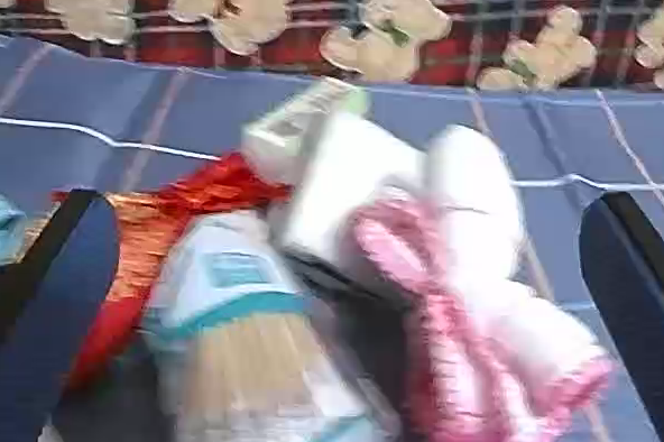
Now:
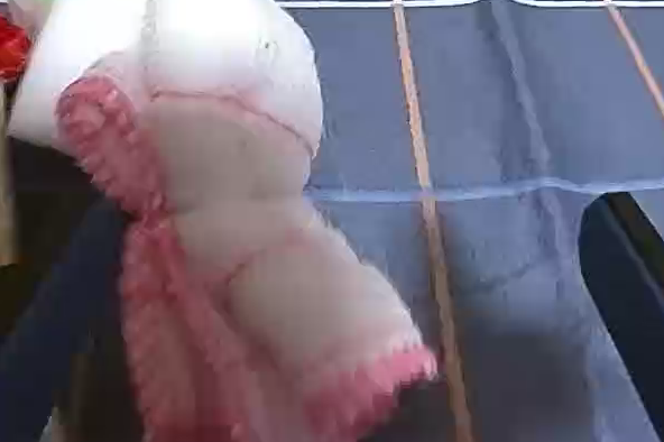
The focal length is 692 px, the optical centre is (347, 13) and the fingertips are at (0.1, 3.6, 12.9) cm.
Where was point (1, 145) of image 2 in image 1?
[276, 251]
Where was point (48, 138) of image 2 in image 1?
[316, 247]
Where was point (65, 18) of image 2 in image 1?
[329, 163]
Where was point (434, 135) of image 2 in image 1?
[548, 269]
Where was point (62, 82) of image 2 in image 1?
[341, 206]
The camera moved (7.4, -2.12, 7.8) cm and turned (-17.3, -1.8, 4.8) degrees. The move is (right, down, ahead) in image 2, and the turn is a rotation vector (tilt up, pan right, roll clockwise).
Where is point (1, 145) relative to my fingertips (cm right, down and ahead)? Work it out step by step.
In image 1: (276, 251)
Lens distortion: too large to triangulate
Estimated depth ≈ 15.3 cm
Right of the camera ≈ -8.5 cm
Down from the camera ≈ 3.2 cm
Offset = (right, down, depth) − fingertips = (-8.5, 3.2, 15.3) − (0.1, 3.6, 12.9) = (-8.6, -0.4, 2.4) cm
Between the fingers? no
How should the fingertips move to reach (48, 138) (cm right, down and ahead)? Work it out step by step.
In image 1: (316, 247)
Lens distortion: too large to triangulate
Estimated depth ≈ 15.6 cm
Right of the camera ≈ -7.3 cm
Down from the camera ≈ 3.0 cm
Offset = (right, down, depth) − fingertips = (-7.3, 3.0, 15.6) − (0.1, 3.6, 12.9) = (-7.4, -0.6, 2.7) cm
Between the fingers? no
